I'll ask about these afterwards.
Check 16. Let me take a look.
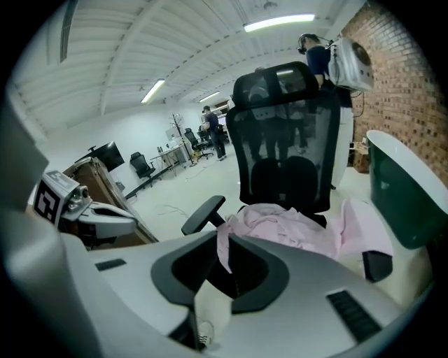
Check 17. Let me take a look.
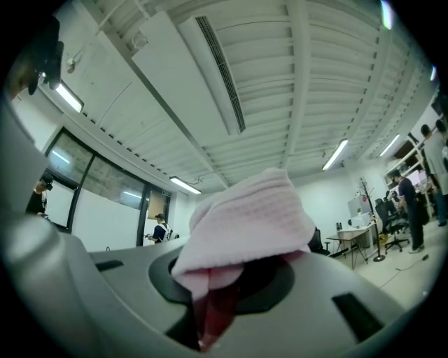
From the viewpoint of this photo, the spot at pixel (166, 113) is 117.1 centimetres away.
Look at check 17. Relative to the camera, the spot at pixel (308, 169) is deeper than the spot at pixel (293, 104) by 171.6 centimetres.
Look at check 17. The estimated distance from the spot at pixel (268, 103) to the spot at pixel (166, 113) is 143.3 centimetres.
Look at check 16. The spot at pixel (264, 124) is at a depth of 42.5 centimetres.
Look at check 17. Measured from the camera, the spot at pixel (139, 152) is 194.8 centimetres away.
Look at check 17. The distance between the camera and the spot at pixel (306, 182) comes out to 287.9 centimetres.
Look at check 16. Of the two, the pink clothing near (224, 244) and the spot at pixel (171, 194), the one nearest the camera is the pink clothing near (224, 244).
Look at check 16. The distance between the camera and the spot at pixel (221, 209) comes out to 133.0 centimetres.
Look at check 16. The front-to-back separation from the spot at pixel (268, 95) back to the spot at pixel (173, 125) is 313.8 centimetres.
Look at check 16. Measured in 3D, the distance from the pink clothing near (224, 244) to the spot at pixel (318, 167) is 51.5 centimetres.
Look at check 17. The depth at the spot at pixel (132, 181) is 227.2 centimetres.
